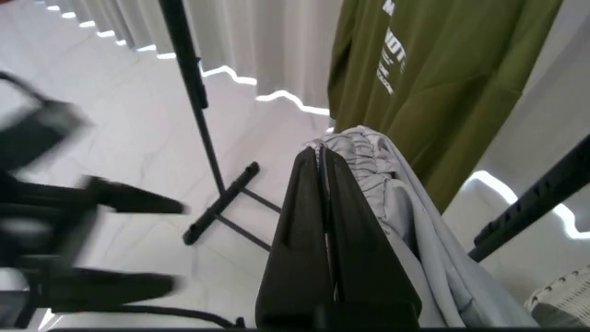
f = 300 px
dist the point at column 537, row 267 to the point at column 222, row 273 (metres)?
1.080 m
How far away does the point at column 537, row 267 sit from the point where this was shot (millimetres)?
1031 mm
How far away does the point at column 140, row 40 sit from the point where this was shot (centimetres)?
173.6 cm
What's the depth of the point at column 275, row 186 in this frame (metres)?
1.184 m
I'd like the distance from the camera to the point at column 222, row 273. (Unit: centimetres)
97.1 cm
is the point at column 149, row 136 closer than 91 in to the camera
yes
